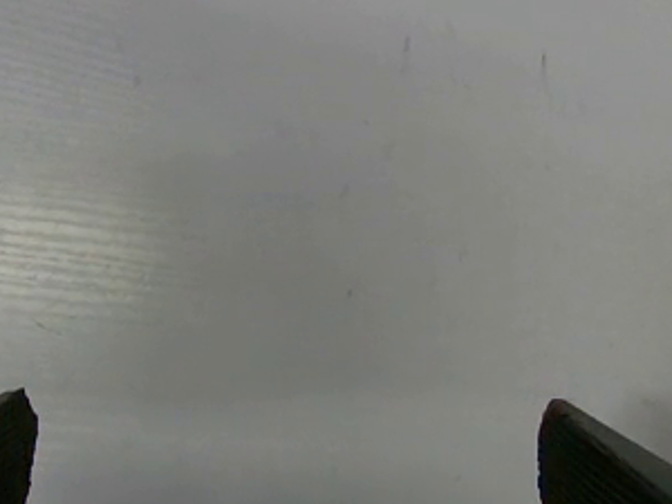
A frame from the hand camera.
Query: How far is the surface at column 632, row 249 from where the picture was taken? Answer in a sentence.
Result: It's roughly 39.0 centimeters from the lens.
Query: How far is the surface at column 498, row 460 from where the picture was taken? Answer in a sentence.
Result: It's roughly 35.9 centimeters from the lens.
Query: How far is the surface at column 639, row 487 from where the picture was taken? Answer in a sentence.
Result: It's roughly 10.1 centimeters from the lens.
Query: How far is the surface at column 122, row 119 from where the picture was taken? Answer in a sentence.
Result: It's roughly 33.3 centimeters from the lens.
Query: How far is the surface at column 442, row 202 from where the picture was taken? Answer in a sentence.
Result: It's roughly 36.6 centimeters from the lens.
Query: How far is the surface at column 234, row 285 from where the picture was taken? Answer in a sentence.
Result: It's roughly 33.7 centimeters from the lens.
